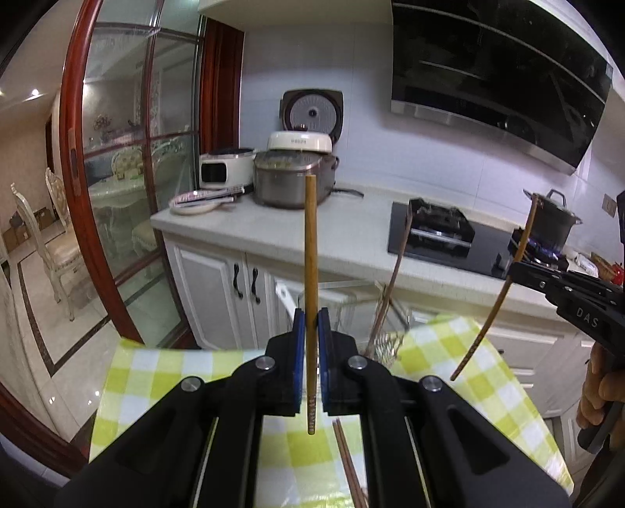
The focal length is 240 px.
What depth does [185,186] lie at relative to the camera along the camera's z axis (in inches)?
40.46

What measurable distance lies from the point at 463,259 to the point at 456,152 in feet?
1.791

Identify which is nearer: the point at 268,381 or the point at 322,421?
the point at 268,381

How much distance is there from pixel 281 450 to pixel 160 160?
1078 mm

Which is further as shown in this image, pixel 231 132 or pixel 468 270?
pixel 231 132

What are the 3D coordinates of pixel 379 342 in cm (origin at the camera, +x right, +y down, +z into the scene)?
(8.4, 10.6, 28.0)

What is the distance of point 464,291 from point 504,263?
0.194 m

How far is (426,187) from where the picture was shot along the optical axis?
3.039ft

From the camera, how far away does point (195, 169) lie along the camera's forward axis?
105.3cm

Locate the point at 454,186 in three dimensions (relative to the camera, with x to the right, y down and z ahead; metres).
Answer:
(0.615, -0.302, 0.875)

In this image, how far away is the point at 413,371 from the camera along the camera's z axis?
0.381 m

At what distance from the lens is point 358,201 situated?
0.911 metres

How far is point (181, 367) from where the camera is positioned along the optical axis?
35.2 centimetres

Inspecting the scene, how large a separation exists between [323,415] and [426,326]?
1.013ft

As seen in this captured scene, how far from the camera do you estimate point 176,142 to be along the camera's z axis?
34.72 inches

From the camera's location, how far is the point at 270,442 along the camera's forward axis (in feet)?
0.870

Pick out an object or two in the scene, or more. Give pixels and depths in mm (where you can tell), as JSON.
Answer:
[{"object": "steel rice cooker", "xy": [295, 183], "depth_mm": 722}, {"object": "slim round wooden chopstick", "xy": [310, 249], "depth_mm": 115}, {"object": "glossy yellow-checked table", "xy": [441, 347], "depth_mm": 429}, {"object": "blurred wire utensil rack", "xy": [386, 346]}, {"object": "white stone counter", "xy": [363, 219], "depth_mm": 750}]
